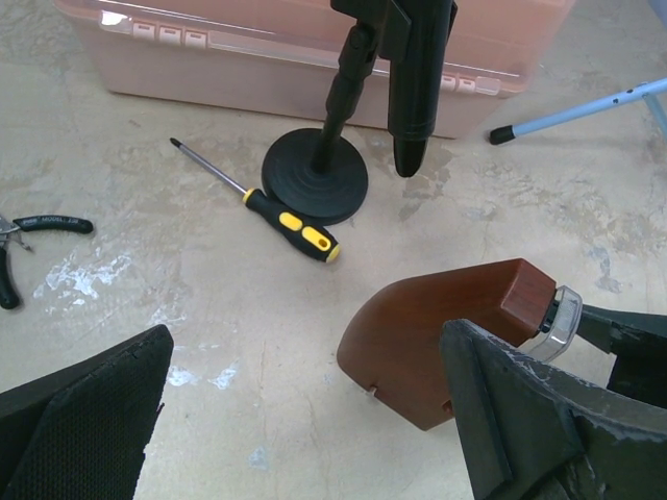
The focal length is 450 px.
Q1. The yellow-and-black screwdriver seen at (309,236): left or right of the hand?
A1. Left.

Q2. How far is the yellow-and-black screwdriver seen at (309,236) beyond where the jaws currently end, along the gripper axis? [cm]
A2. 20.5 centimeters more.

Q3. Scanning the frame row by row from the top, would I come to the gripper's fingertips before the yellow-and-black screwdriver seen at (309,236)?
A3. No.

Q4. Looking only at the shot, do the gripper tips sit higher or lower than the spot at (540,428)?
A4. In the shot, the gripper tips appear higher than the spot at (540,428).

